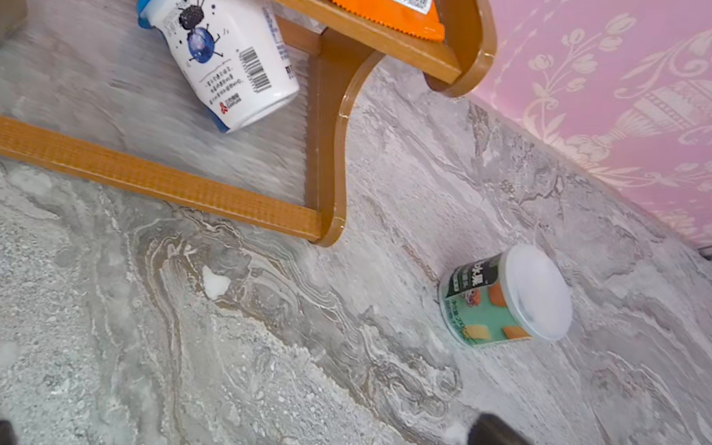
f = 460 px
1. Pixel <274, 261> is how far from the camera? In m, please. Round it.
It's about 0.33 m away.
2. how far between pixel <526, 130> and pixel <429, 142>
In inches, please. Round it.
Approximately 9 in.
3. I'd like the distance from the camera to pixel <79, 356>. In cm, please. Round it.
It's roughly 23 cm from the lens.
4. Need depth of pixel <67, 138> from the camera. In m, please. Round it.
Maybe 0.24 m.
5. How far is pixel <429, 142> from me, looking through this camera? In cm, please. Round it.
The camera is 50 cm from pixel <429, 142>.
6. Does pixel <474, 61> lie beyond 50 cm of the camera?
No.
